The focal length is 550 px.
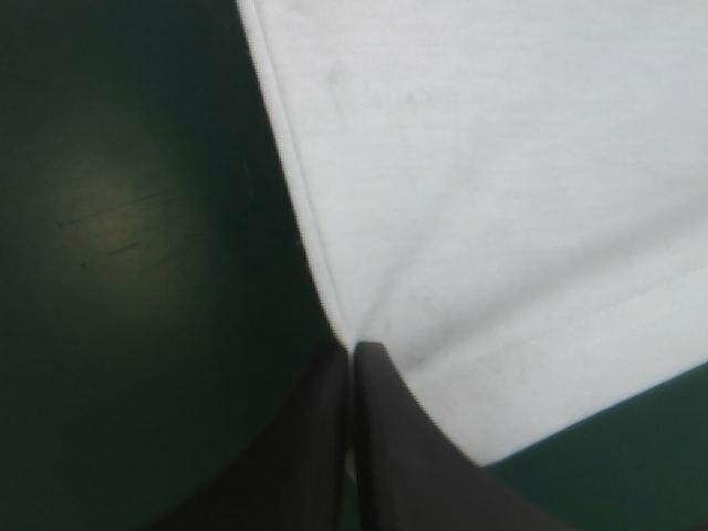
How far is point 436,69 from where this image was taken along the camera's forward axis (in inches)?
5.80

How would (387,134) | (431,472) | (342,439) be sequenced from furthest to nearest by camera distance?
(387,134), (342,439), (431,472)

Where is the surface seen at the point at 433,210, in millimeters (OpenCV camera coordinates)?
(22, -7, 146)

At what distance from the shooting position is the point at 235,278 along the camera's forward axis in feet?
0.534

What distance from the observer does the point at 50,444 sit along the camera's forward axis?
166 millimetres

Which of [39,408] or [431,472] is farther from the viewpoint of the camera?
[39,408]

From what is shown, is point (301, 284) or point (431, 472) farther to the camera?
point (301, 284)

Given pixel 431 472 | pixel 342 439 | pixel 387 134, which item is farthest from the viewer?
pixel 387 134

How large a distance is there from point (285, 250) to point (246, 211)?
0.053ft

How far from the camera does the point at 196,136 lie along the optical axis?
0.153 m

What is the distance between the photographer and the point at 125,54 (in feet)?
0.485

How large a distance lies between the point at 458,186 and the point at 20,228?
0.405 ft

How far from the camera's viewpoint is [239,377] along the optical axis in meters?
0.168

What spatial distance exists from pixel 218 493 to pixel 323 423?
22 millimetres

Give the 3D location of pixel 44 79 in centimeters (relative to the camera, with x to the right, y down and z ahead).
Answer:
(-8.2, -4.3, 14.9)

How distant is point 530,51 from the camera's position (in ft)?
0.502

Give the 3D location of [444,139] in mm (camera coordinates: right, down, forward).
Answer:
(26, -27, 148)

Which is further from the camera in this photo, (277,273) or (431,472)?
(277,273)

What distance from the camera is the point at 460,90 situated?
0.489 feet

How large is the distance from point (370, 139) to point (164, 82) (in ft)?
0.192

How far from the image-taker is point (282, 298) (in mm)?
165

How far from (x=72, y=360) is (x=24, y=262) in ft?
0.104

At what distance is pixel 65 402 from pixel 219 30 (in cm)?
11.8
